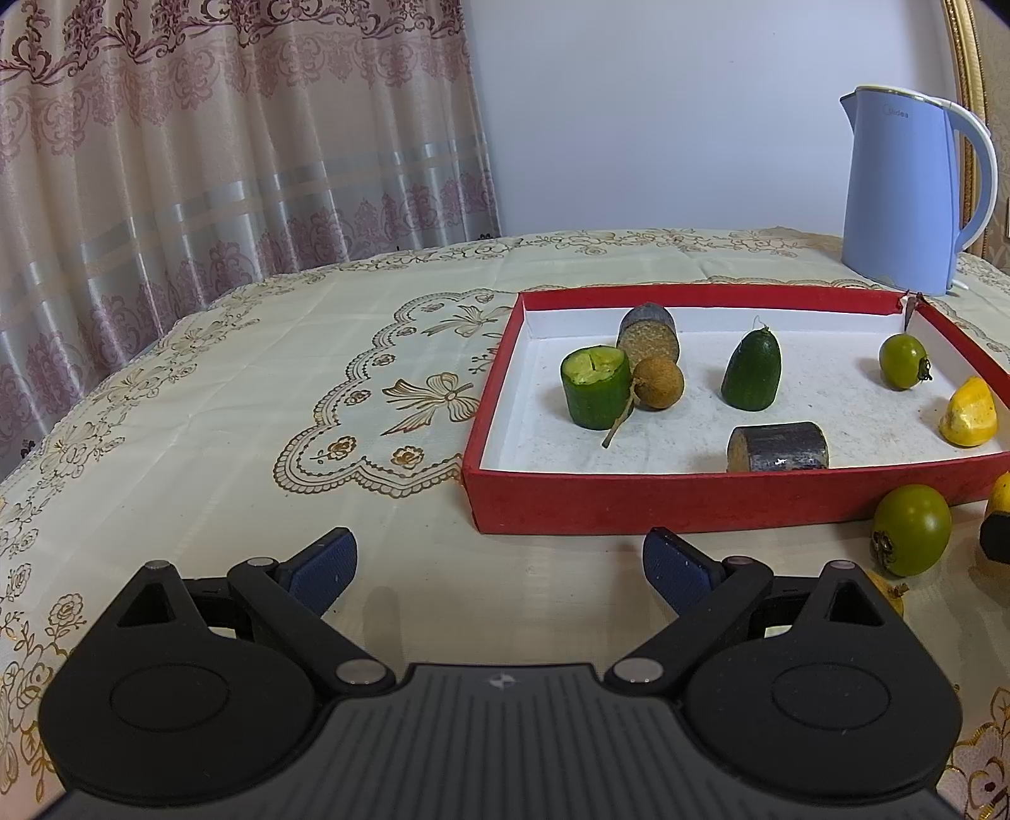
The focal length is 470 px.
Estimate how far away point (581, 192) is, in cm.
115.3
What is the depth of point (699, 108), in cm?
88.2
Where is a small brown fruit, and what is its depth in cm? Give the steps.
Position in the image: (657, 377)
Opposite edges: (655, 356), (662, 408)
Span in the image = sqrt((662 - 655)^2 + (408 - 356)^2) = 52 px
True span ≈ 2.6 cm
Depth = focal length * true span / span in the image = 470 * 2.6 / 52 = 23.5 cm
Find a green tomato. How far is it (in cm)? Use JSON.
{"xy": [903, 357], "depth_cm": 20.4}
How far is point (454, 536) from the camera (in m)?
0.18
